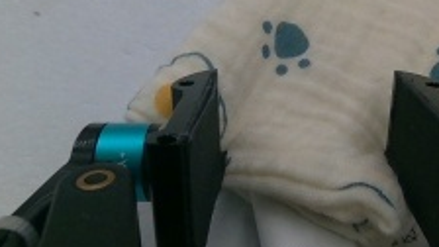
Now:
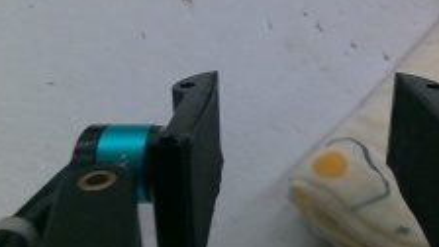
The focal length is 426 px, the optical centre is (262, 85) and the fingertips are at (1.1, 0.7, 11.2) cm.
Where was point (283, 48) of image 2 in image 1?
out of view
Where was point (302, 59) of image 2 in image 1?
out of view
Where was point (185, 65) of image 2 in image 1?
[17, 4]
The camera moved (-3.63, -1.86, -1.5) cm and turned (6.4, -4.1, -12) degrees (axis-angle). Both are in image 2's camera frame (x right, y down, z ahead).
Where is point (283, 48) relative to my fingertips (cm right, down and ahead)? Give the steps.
In image 1: out of view, so can't triangulate
Estimated depth ≈ 17.4 cm
Right of the camera = (x - centre x) × depth / focal length = (283 - 262) × 17.4 / 426 = 0.9 cm
Down from the camera = (y - centre y) × depth / focal length = (48 - 85) × 17.4 / 426 = -1.5 cm
Offset = (right, down, depth) - fingertips = (0.9, -1.5, 17.4) - (1.1, 0.7, 11.2) = (-0.2, -2.2, 6.2) cm
Is that point where the fingertips would close? no
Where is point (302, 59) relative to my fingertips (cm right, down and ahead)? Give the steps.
In image 1: out of view, so can't triangulate
Estimated depth ≈ 17.1 cm
Right of the camera = (x - centre x) × depth / focal length = (302 - 262) × 17.1 / 426 = 1.6 cm
Down from the camera = (y - centre y) × depth / focal length = (59 - 85) × 17.1 / 426 = -1.0 cm
Offset = (right, down, depth) - fingertips = (1.6, -1.0, 17.1) - (1.1, 0.7, 11.2) = (0.5, -1.7, 5.9) cm
Is that point where the fingertips would close? no
